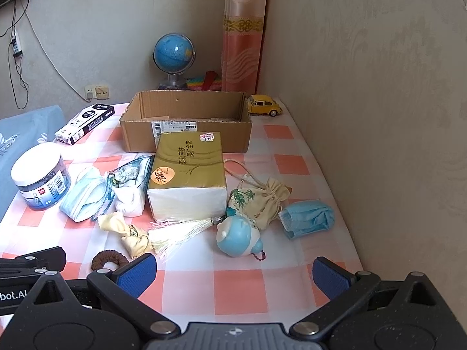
Query: Would a left-to-right scan of this photo reach the yellow toy car at 259,104 before the tassel at 168,234?
Result: no
Query: Suppose the image were accidentally flipped horizontally. Would the tassel at 168,234 then show up to the right or left of the yellow toy car at 259,104?
Result: right
Query: For which would a laser rangefinder at the camera measure a longer light flight time: the blue toy at 237,235 or the yellow toy car at 259,104?
Result: the yellow toy car
Query: Where should a robot be, left or right of the cardboard box at 94,115, to push it away from the side edge of the picture it's nearest?
Result: left
